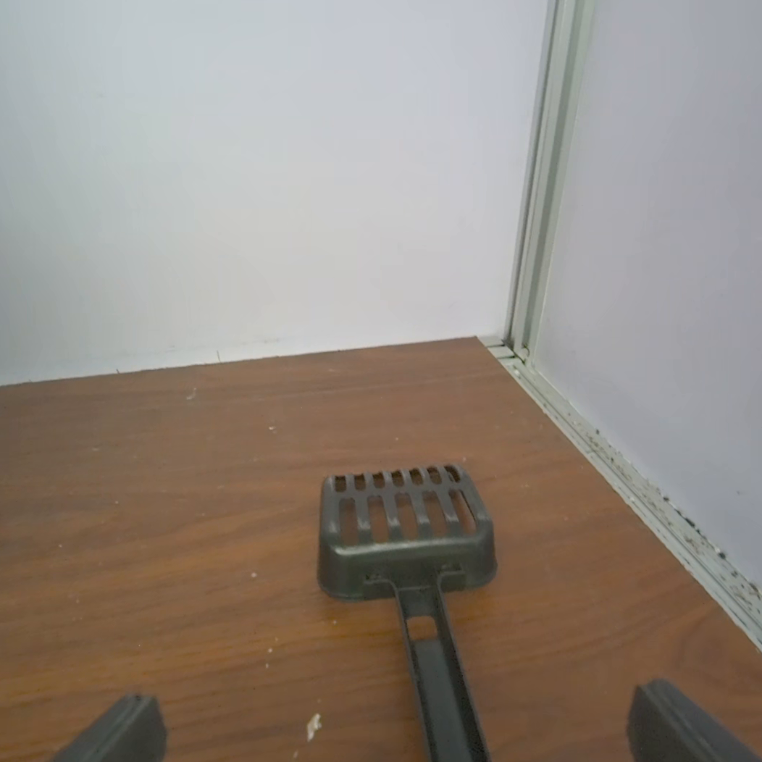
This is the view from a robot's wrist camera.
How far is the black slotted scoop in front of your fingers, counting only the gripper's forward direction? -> around 15.4 cm
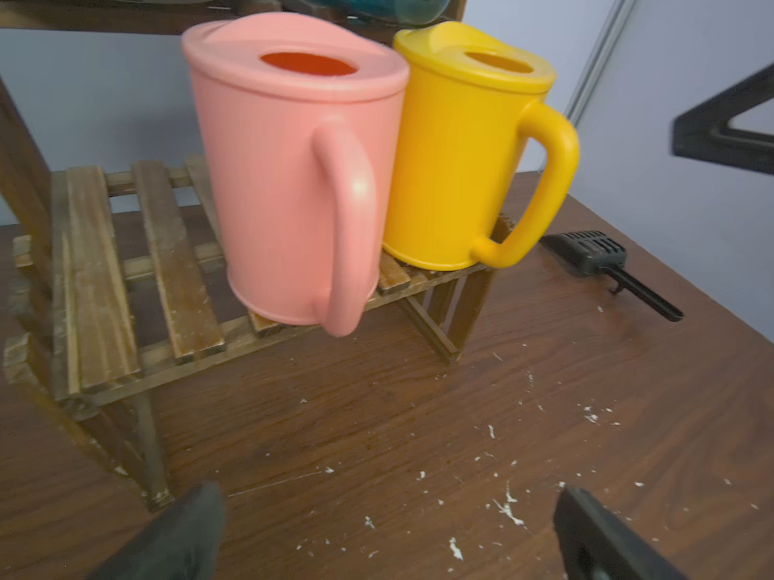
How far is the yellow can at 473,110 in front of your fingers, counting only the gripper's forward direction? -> around 14.6 cm
